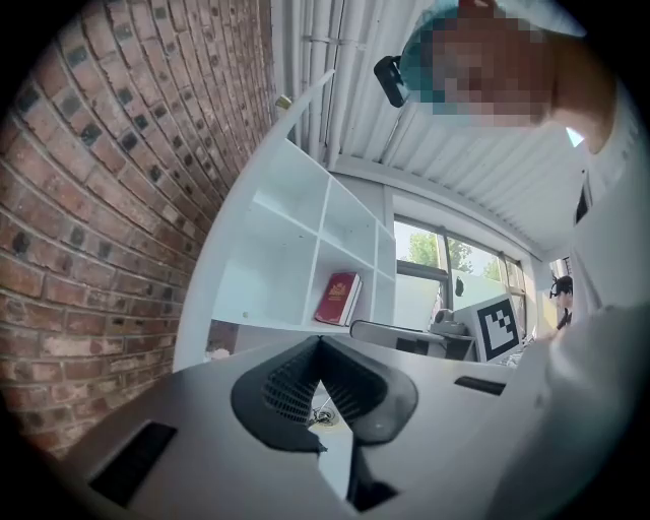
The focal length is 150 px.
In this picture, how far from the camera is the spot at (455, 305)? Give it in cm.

It's roughly 155.1 centimetres from the lens.

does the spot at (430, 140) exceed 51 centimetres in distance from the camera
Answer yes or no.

Yes.

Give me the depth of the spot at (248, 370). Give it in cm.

Depth: 6.0 centimetres.

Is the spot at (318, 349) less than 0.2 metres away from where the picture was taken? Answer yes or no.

Yes.

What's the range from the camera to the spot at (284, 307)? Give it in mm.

Estimated at 525 millimetres.

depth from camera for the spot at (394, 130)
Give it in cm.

That's 113.9 centimetres.

